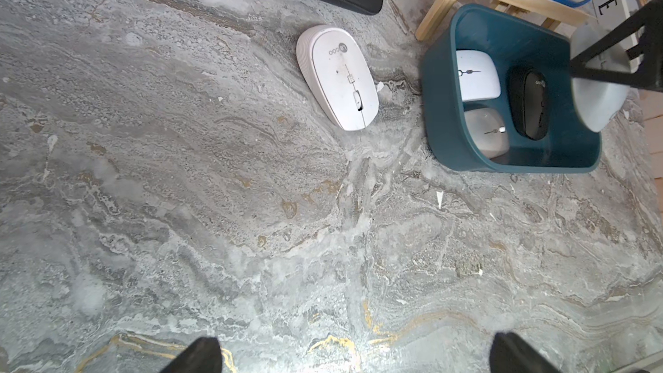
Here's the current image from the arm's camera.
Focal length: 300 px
To bring the teal storage box at (515, 42) to the white mouse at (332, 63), is the motion to the right or to the left in the image?
Answer: Left.
With the gripper fingers opening to 100 millimetres, is the white mouse too wide to fit between them? Answer yes or no.
Answer: No.
